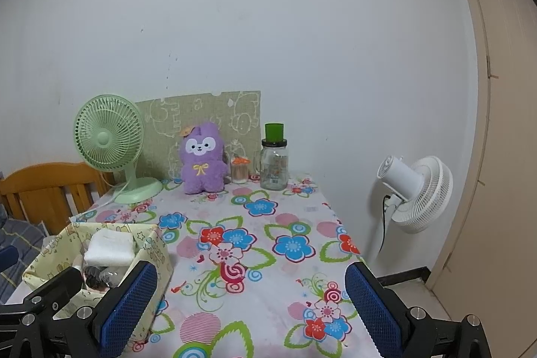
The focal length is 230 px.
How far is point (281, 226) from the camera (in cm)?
49.7
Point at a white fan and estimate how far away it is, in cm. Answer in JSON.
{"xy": [421, 187], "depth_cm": 61.4}
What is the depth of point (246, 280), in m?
0.356
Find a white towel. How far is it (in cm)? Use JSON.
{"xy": [112, 248], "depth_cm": 26.3}
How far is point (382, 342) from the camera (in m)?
0.065
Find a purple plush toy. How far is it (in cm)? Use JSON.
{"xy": [205, 169], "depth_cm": 64.8}
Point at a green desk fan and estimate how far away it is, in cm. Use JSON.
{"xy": [110, 125], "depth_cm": 48.9}
